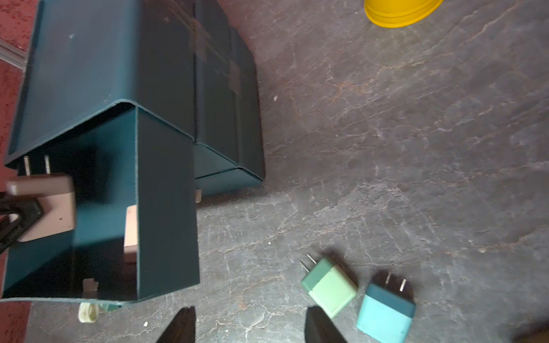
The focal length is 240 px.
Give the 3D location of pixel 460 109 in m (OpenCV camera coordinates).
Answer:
(0.193, -0.060, 0.283)

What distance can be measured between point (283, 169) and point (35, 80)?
0.979ft

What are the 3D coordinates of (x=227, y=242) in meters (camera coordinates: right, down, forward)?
(-0.071, 0.098, 0.347)

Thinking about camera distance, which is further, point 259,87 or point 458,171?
point 259,87

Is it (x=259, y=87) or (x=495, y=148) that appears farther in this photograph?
(x=259, y=87)

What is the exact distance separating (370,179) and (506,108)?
13.5cm

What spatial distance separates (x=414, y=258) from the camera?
0.860 ft

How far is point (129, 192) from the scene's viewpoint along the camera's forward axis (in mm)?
234

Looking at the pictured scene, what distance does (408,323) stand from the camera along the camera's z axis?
8.99 inches

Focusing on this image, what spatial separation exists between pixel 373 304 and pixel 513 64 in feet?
0.862

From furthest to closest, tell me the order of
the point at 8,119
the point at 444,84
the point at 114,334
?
the point at 8,119
the point at 114,334
the point at 444,84

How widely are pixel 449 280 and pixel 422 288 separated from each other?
2.3 cm

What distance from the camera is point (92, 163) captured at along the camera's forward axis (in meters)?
0.263

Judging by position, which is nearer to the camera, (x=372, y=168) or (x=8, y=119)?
(x=372, y=168)

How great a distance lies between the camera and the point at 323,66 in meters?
0.360

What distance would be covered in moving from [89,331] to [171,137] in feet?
1.544

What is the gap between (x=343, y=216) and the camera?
298 mm

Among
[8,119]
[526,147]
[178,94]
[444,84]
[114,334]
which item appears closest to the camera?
[178,94]

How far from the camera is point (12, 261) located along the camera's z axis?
0.193 meters

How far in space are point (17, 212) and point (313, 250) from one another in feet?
0.922

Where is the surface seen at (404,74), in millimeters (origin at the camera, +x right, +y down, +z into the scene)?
(152, -106, 314)

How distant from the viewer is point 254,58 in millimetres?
414

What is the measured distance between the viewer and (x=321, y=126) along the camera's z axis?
338 mm
